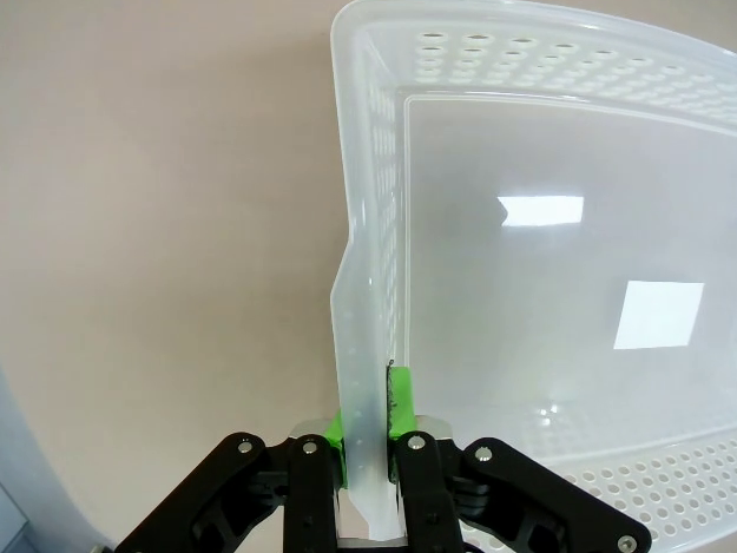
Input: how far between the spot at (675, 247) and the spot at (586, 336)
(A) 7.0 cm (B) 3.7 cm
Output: A
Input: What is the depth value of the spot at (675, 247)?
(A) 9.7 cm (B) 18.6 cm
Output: B
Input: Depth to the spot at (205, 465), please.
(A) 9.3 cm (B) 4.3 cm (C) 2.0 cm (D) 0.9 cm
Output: A
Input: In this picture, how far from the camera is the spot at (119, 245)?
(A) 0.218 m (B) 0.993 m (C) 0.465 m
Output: A
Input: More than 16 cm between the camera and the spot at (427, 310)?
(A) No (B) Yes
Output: B
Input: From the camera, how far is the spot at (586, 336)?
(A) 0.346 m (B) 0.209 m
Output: B
